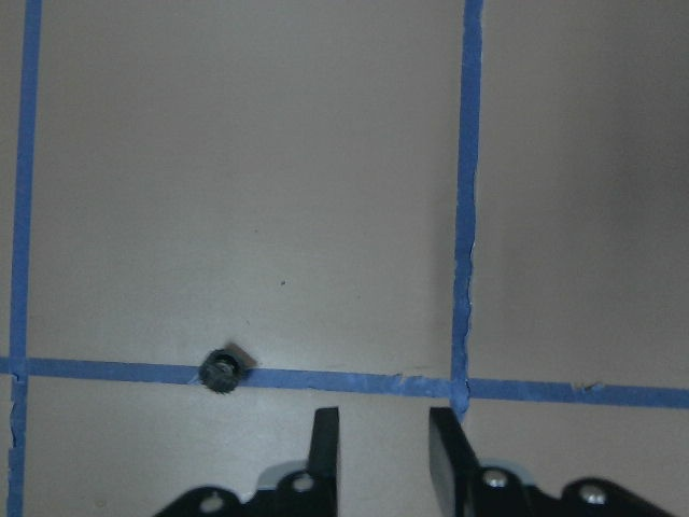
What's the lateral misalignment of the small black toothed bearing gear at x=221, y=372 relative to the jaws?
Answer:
8 centimetres to the left.
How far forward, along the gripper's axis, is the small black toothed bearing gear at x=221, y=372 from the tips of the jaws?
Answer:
10 centimetres.
